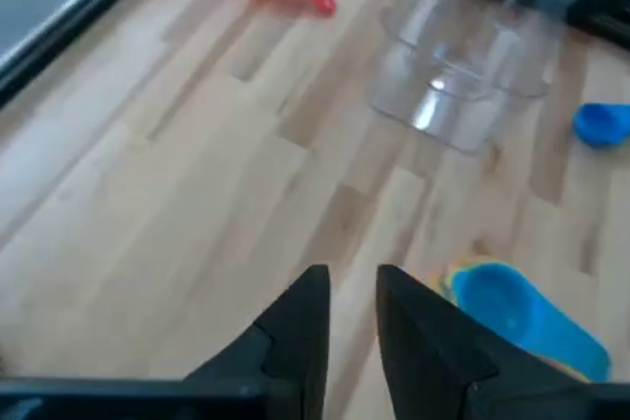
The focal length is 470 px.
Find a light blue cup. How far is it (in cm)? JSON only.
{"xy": [497, 297], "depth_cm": 37.3}
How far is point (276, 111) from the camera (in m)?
0.498
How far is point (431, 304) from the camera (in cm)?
8.4
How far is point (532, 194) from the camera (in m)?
0.502
